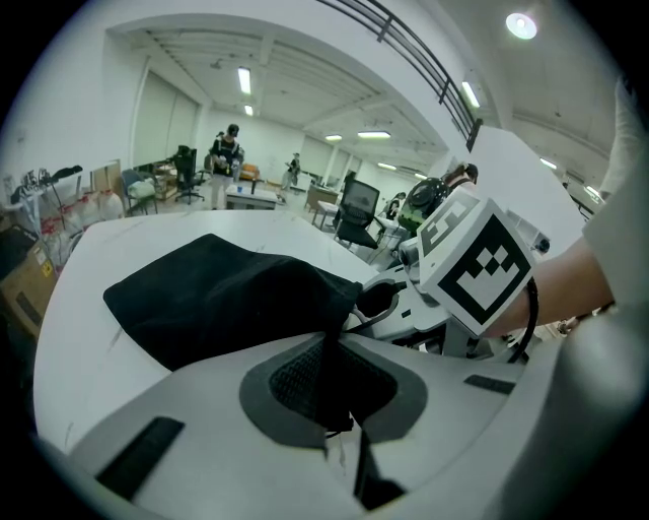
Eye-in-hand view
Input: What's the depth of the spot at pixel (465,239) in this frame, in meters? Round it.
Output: ~0.07 m
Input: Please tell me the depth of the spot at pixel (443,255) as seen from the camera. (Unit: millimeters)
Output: ~81 mm
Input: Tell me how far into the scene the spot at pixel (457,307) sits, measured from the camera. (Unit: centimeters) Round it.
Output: ~8 cm
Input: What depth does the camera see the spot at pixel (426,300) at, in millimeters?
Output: ~105 mm
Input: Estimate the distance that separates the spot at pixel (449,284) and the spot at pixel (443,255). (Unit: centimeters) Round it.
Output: ~2 cm
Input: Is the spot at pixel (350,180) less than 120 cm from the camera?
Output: nope
